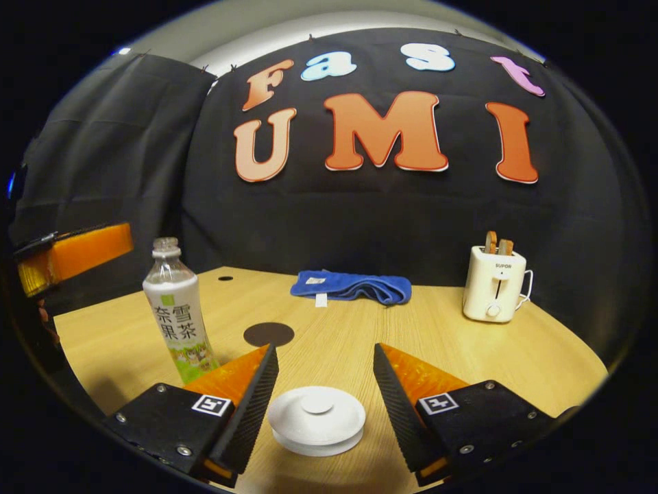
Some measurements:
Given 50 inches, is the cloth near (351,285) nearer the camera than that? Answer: yep
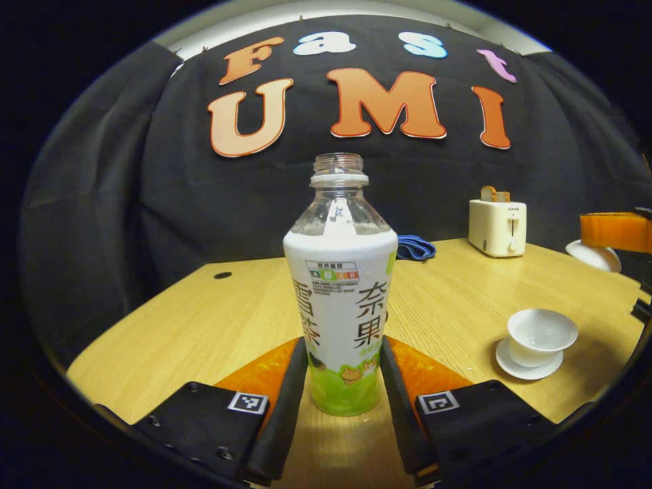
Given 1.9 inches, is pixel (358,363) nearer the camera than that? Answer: nope
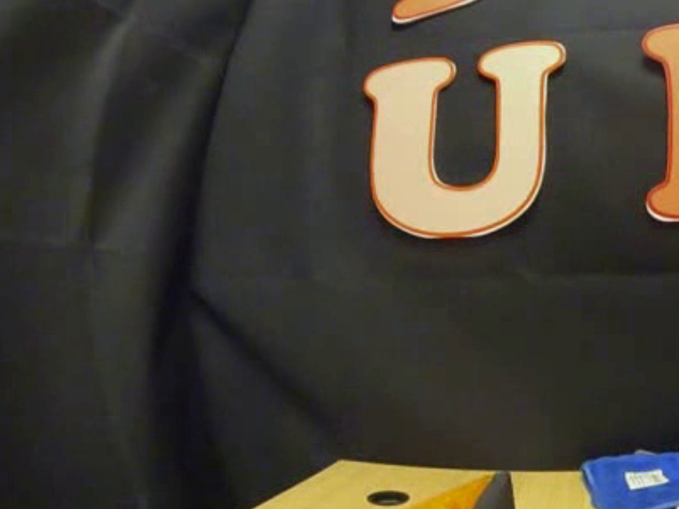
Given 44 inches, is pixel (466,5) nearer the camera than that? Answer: yep
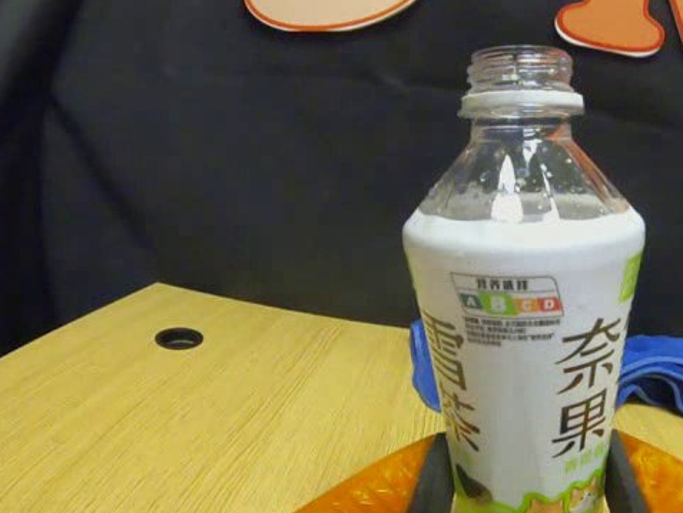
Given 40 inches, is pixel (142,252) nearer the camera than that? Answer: yep
